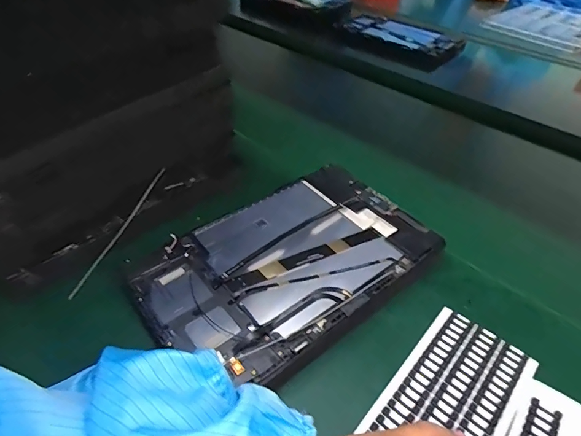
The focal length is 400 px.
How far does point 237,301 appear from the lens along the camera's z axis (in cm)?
30.3

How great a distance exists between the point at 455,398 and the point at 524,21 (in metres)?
1.01

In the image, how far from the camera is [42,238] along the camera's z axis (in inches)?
12.60

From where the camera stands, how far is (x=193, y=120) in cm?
38.4

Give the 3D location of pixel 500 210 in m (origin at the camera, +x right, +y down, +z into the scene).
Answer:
(0.667, -0.022, 1.268)

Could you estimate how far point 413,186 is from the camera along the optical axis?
4.689 feet

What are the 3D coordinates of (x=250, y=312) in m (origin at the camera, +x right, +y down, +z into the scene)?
(-0.030, 0.070, 0.296)

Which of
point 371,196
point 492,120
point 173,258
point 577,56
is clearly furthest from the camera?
point 492,120

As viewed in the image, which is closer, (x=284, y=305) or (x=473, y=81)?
(x=284, y=305)

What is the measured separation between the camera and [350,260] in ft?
1.11

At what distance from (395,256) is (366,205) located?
6.8cm

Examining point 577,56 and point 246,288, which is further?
point 577,56

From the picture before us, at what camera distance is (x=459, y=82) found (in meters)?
1.39

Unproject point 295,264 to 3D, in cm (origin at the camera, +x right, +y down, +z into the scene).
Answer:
(0.4, 3.9, 33.1)

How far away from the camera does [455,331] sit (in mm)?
316

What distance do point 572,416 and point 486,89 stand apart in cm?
134.1

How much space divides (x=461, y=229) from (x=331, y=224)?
1.15 metres

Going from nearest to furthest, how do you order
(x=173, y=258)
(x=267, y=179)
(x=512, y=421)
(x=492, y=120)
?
1. (x=512, y=421)
2. (x=173, y=258)
3. (x=267, y=179)
4. (x=492, y=120)

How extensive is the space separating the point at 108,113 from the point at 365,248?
237mm

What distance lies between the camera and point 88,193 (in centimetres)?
32.6

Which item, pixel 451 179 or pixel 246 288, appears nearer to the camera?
pixel 246 288

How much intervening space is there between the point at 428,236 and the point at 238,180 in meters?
0.21

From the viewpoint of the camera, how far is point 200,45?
1.188 feet
